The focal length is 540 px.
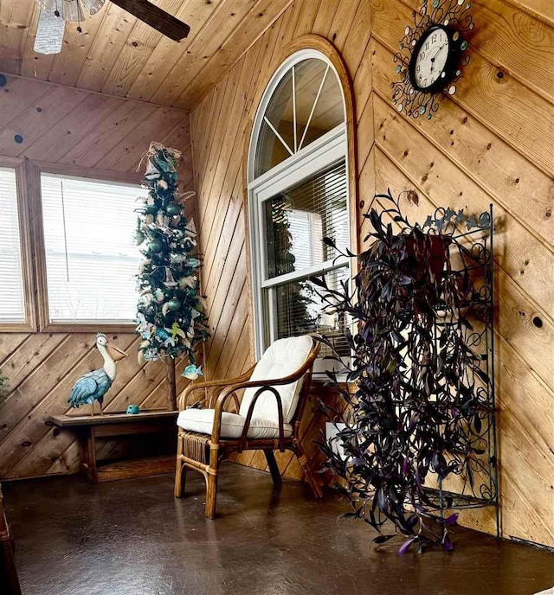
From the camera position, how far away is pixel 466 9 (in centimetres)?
237

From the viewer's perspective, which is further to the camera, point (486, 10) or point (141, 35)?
point (141, 35)

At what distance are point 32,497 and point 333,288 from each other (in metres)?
2.29

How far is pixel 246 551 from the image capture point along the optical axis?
2193mm

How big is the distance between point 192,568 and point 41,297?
9.58 feet

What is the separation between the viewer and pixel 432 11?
2.52 m

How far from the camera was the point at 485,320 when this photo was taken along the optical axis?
2264mm

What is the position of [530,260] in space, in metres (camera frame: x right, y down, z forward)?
(0.99, -0.14, 2.12)

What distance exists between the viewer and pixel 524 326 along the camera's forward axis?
215 cm

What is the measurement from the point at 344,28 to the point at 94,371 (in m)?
2.92

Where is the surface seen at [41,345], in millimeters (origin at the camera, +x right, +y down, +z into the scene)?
(-1835, 374, 4234)

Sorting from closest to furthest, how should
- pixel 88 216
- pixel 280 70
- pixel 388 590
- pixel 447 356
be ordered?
1. pixel 388 590
2. pixel 447 356
3. pixel 280 70
4. pixel 88 216

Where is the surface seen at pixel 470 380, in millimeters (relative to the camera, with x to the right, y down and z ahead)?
(837, 358, 2355)

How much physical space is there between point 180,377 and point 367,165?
2.64 meters

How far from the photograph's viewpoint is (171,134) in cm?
499

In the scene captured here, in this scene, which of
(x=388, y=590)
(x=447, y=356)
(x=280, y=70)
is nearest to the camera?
(x=388, y=590)

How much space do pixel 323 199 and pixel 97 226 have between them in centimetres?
216

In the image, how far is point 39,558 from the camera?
7.29 ft

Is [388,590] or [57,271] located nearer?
[388,590]

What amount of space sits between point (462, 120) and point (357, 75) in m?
0.88

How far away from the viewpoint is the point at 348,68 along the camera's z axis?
3.12 m

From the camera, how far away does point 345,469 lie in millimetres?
2256

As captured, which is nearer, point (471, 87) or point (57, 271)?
point (471, 87)
